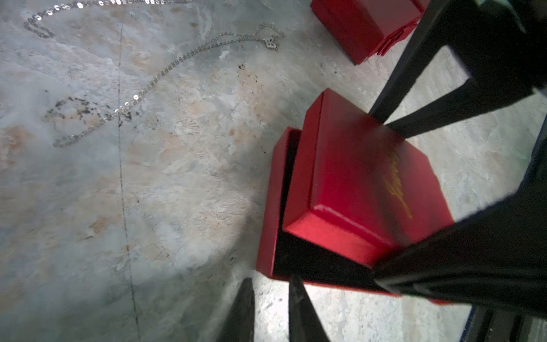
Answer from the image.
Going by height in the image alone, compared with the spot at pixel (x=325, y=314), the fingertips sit higher.
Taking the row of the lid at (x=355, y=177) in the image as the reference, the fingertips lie below it.
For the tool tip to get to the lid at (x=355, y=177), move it 38 mm to the right, 48 mm up and 14 mm forward.
